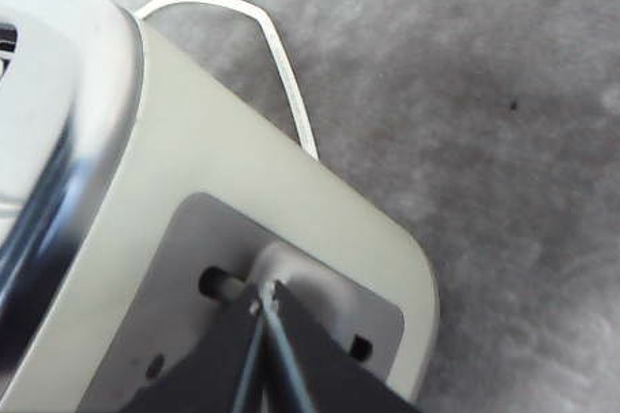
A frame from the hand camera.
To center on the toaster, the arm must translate left.
